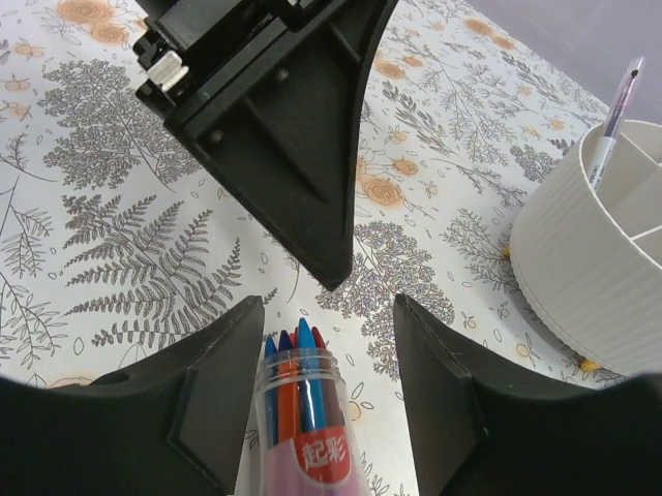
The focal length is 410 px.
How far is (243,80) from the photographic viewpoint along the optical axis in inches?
4.83

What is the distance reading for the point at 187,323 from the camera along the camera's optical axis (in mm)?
221

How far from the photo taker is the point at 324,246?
157 mm

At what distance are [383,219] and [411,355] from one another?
0.617 ft

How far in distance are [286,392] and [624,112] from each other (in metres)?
0.26

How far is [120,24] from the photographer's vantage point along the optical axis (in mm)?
367

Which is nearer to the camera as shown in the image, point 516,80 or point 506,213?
point 506,213

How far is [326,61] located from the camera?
13.8cm

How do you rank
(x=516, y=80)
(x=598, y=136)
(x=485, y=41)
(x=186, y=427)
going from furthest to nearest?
1. (x=485, y=41)
2. (x=516, y=80)
3. (x=598, y=136)
4. (x=186, y=427)

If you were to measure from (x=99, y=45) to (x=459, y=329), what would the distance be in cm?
36.8

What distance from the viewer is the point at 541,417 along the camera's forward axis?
4.5cm

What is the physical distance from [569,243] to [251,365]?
0.601 ft

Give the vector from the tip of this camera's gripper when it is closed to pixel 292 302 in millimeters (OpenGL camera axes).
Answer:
(-22, -10, -92)

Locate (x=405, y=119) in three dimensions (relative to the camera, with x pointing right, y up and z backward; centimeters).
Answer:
(6.8, 12.2, -37.2)

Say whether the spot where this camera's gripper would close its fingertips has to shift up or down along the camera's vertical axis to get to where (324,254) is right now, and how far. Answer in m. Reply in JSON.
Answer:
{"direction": "up", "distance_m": 0.018}

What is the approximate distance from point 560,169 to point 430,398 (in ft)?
0.67

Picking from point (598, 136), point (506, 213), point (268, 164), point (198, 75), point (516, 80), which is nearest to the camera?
point (198, 75)

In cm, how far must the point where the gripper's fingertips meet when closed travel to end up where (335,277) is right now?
1.6

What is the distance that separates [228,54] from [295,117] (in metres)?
0.03

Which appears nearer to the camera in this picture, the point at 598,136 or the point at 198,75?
the point at 198,75

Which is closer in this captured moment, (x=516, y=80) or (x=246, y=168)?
(x=246, y=168)

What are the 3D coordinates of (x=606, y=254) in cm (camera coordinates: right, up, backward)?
(13.6, -0.1, -19.9)

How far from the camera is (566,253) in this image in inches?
8.70

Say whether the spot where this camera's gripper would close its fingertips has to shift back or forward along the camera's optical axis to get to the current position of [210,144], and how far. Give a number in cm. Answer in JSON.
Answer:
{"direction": "back", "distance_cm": 1.8}

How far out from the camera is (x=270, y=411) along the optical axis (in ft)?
0.51

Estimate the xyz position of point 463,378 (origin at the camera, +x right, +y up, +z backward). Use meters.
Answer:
(0.024, -0.023, -0.074)

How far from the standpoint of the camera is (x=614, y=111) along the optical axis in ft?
0.80
